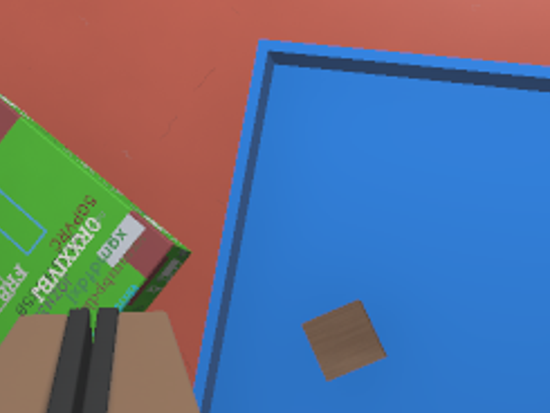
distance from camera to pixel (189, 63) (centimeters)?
Depth: 44.7 centimeters.
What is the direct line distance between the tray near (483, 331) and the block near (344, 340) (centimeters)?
Best guess: 6.6 centimeters.
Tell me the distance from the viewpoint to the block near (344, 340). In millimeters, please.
Depth: 383 millimeters.
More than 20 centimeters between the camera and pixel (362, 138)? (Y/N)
Y
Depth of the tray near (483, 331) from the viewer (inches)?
Close to 15.8 inches.
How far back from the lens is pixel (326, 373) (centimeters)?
Looks like 38.2 centimeters.
